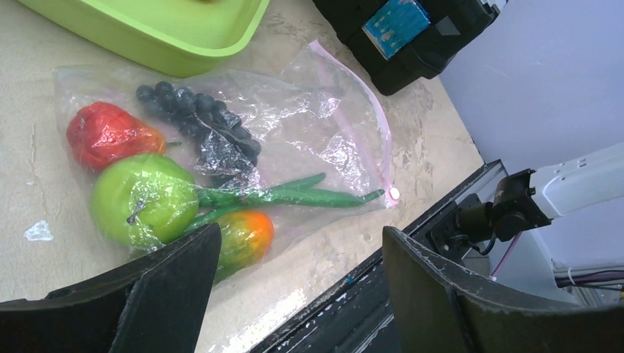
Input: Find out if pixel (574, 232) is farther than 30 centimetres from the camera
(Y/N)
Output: Y.
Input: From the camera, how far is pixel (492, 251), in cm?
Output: 61 centimetres.
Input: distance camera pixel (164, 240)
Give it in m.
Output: 0.25 metres.
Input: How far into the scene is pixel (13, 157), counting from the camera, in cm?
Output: 26 centimetres.
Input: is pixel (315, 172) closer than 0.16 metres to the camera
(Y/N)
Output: N.
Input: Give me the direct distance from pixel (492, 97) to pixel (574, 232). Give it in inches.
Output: 14 inches.
